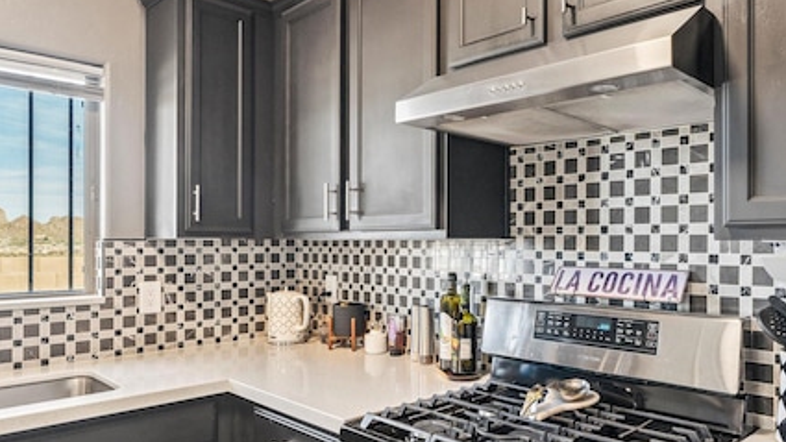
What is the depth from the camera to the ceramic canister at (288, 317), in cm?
249.0
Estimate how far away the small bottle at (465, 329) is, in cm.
187.9
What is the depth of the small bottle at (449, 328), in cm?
193.1
